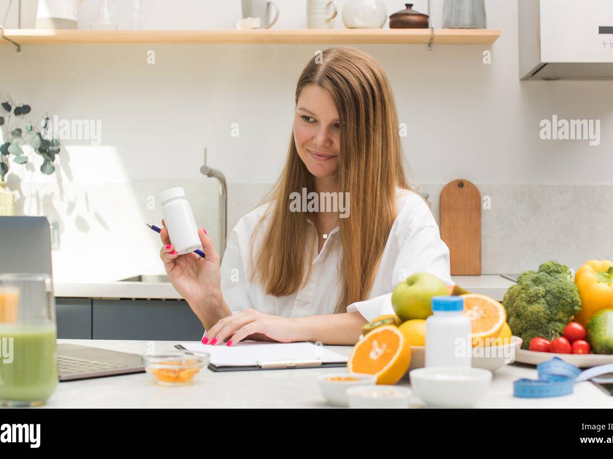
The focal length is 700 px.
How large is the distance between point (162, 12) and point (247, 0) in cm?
48

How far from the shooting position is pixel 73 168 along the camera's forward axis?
3235mm

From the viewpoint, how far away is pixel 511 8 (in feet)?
10.2

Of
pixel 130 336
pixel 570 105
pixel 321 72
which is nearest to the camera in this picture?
pixel 321 72

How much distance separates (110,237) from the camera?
127 inches

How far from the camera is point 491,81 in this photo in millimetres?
3124

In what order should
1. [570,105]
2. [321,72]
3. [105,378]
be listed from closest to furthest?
[105,378] → [321,72] → [570,105]

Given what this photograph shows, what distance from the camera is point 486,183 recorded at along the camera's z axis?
3.13 m

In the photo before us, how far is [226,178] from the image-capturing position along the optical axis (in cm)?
318

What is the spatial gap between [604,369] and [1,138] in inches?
118

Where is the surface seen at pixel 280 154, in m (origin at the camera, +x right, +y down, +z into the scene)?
(-0.12, -0.34, 3.16)

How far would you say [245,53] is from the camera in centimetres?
319

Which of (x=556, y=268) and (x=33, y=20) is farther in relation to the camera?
(x=33, y=20)

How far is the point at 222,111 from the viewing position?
3197 mm

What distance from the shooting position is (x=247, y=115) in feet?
10.5

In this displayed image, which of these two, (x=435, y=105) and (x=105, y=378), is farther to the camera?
(x=435, y=105)

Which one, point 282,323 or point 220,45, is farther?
point 220,45

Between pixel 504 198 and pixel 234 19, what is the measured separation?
146 cm

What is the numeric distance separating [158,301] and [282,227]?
0.90 m

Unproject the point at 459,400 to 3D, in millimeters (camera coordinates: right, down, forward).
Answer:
(189, 212, 866)

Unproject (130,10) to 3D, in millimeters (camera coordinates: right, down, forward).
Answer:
(-785, -978, 3160)

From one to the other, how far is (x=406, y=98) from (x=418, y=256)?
64.5 inches

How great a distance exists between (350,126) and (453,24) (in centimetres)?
146
